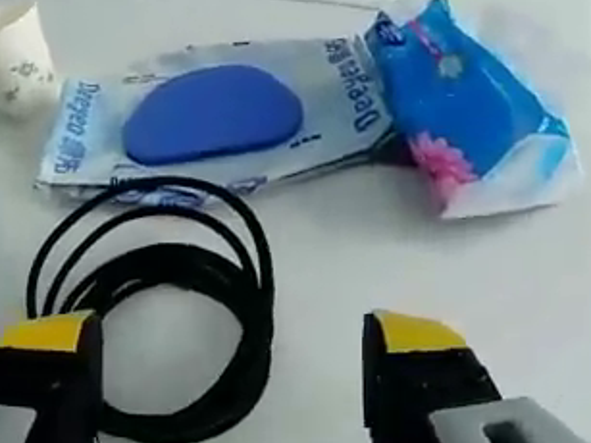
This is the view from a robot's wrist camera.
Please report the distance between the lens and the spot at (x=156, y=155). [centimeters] Depth: 23 centimeters.
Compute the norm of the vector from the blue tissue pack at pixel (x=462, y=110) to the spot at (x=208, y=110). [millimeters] I'd say 155 millimeters.
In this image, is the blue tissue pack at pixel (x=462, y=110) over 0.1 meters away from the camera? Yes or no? Yes.
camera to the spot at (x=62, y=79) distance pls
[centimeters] About 31 centimeters.
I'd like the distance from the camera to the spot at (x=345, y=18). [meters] Estimated at 0.33 meters.
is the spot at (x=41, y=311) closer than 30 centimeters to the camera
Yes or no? Yes.
